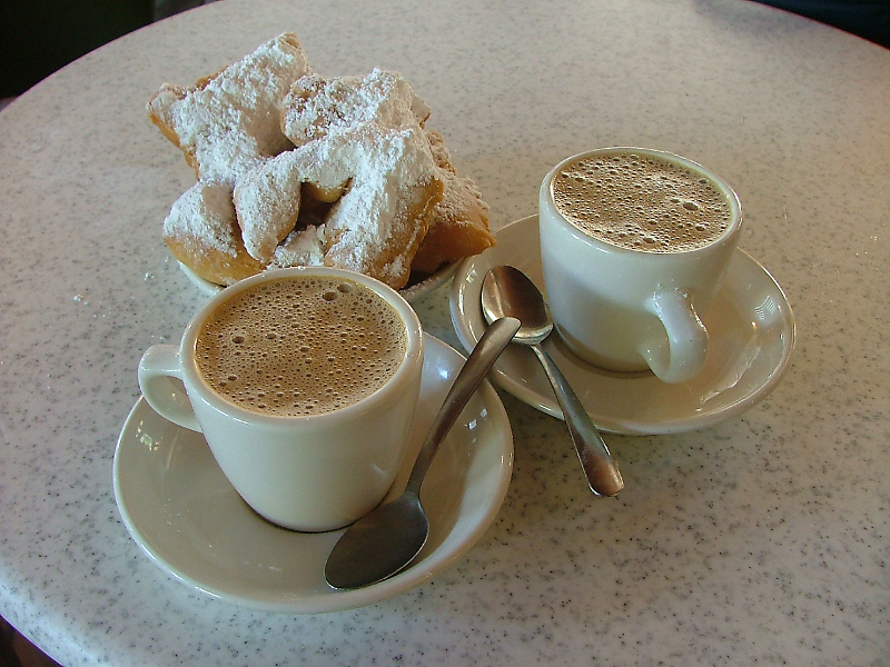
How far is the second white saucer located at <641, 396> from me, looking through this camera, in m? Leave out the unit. 0.460
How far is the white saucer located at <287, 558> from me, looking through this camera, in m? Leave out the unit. 0.390
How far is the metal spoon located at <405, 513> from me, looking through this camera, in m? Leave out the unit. 0.398
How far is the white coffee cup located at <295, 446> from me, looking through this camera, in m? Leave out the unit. 0.364
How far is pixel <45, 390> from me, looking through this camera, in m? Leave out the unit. 0.467
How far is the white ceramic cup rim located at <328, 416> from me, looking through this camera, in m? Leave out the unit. 0.362
